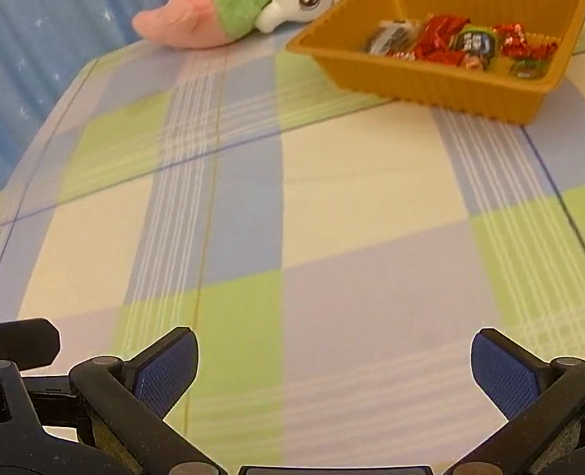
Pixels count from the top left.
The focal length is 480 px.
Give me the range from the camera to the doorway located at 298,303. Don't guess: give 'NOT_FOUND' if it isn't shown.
NOT_FOUND
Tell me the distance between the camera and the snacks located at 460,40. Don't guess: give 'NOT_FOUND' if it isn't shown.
The snacks located at 460,40 sit about 460 mm away.
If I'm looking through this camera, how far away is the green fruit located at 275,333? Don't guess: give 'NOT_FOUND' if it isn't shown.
NOT_FOUND
